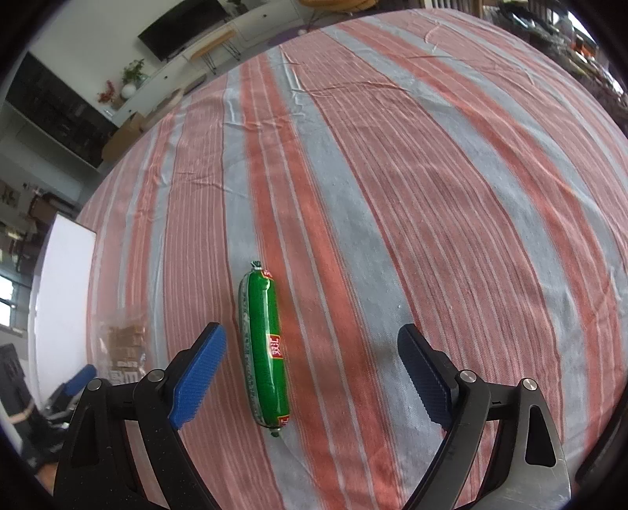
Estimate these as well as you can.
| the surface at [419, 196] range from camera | 13.9 cm |
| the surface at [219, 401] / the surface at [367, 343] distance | 11.1 cm |
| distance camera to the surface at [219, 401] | 14.1 cm |
